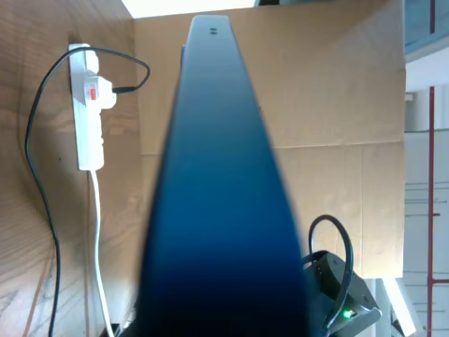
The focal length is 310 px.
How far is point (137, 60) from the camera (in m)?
0.861
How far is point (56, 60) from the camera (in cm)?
45.8
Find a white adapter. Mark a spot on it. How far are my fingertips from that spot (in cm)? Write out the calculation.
Where the fingertips would meet: pixel (198, 276), depth ≈ 9.5 cm
White adapter: pixel (93, 95), depth ≈ 48.0 cm
Forward = object depth − fingertip depth = 48.0 − 9.5 = 38.5 cm
Right of the fingertips ≈ -17.2 cm
Down from the fingertips ≈ -15.0 cm
Distance = √(forward² + right² + down²) = √(38.5² + (-17.2)² + (-15.0)²) = 44.8 cm
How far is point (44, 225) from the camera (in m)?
0.405
